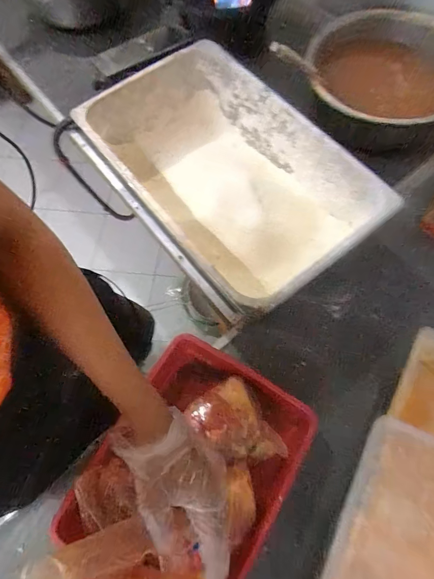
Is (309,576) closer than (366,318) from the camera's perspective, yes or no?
Yes

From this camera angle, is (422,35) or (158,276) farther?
(158,276)

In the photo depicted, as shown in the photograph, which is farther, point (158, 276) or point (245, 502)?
point (158, 276)

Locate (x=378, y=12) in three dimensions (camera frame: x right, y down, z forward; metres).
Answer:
(0.347, -0.593, 0.730)

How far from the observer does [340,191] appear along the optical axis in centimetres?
62.7

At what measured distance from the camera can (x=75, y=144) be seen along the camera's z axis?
817 millimetres

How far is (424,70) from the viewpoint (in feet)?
2.470

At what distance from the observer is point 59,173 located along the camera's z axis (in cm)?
171.9

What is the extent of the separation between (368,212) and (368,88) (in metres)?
0.433

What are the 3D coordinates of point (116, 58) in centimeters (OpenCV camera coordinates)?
(-24.7, -56.9, 83.7)

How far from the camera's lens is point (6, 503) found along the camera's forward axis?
390 mm

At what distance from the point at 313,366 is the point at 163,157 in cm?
57.1

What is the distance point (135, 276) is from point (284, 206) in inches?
40.91

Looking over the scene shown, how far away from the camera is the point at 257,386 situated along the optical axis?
1.782 ft

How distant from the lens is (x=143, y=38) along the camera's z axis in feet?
2.688

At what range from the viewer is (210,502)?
34.5 cm

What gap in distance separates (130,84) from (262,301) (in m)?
0.534

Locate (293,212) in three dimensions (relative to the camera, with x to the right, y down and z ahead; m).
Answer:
(0.158, -0.158, 0.702)

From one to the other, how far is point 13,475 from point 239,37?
44.65 inches

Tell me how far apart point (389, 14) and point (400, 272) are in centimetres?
55.1

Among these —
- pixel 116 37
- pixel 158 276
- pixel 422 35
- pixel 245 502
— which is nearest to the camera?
pixel 245 502

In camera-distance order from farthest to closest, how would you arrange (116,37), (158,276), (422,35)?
(158,276)
(116,37)
(422,35)

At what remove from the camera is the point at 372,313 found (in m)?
0.647
